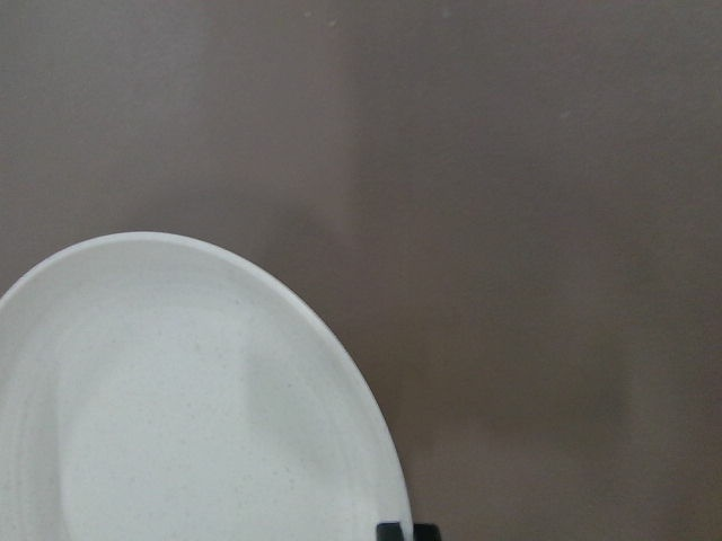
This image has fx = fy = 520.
Could you tell me how far apart the point at (107, 97) and the point at (76, 365) really are?
Answer:
17.0cm
Straight-line distance, the point at (716, 487) to the point at (390, 86)?
Answer:
19.8cm
Out of the point at (76, 365) and the point at (107, 97), which is closer in?
Answer:
The point at (76, 365)
Who's farther from the camera here, the point at (390, 86) or the point at (125, 107)?
Answer:
The point at (125, 107)
What is the true 3D distance from the point at (175, 352) to the point at (295, 352)?
Answer:
5.2cm
What's the z-distance of the point at (295, 352) from the camera?
Answer:
20.3cm
The point at (716, 487) is how far from the camera?
Answer:
17.8cm
